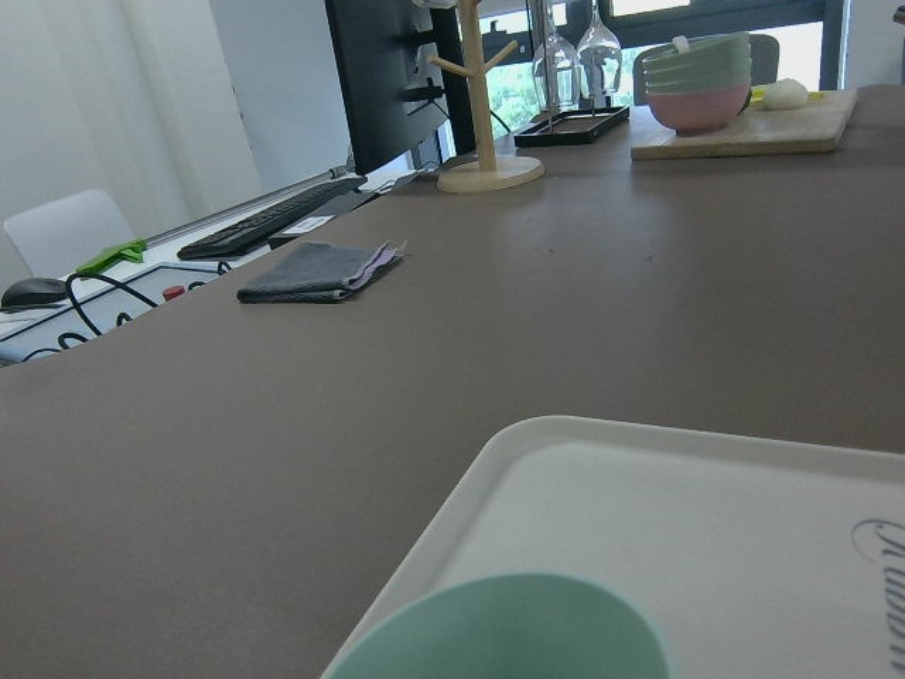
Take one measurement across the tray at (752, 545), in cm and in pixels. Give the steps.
Physical span ≈ 17.2 cm
Edges: (425, 529), (893, 571)
Span in the image = √((893 - 425)² + (571 - 529)²) = 470 px
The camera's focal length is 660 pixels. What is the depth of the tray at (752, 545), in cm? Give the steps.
Depth = focal length · physical span / span in the image = 660 · 17.2 / 470 = 24.2 cm
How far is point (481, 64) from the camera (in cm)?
82.9
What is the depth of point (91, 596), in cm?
29.1
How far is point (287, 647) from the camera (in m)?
0.248
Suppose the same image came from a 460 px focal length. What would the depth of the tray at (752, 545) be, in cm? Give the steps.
Depth = focal length · physical span / span in the image = 460 · 17.2 / 470 = 16.8 cm
